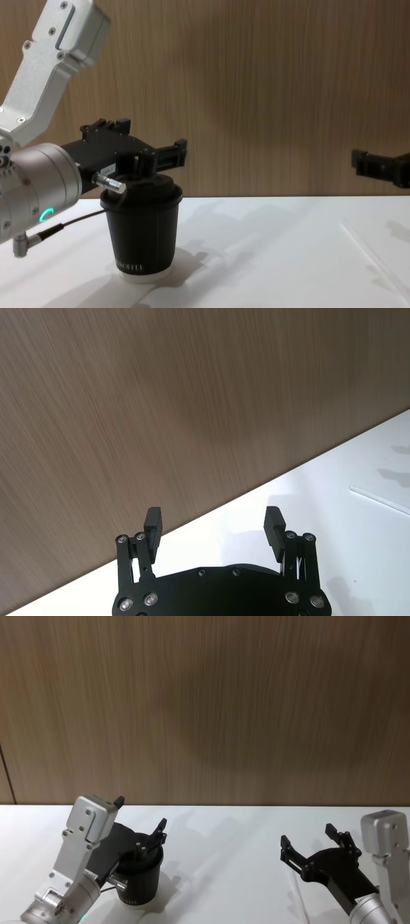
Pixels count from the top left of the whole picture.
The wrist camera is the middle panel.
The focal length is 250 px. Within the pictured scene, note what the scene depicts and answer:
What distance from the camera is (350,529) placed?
325mm

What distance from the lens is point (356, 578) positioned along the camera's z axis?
26.6cm

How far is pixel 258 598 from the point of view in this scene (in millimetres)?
113

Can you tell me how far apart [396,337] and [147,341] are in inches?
19.99

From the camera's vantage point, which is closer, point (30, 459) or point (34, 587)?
point (30, 459)

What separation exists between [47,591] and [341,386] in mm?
611

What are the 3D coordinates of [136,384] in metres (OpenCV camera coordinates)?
(-0.090, -0.105, 0.332)

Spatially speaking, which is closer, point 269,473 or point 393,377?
point 269,473

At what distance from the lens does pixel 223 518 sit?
0.41m

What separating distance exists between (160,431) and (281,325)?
25.4 centimetres

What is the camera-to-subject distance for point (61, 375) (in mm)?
295

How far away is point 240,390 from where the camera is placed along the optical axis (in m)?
0.40

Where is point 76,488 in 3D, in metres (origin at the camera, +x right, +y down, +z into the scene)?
(-0.173, 0.034, 0.340)

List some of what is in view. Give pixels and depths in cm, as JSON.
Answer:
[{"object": "straw", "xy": [381, 498], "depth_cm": 35.9}]

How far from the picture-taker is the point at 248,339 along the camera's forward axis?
0.38 m

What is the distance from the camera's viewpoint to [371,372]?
19.96 inches

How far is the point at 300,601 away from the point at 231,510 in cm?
31.8
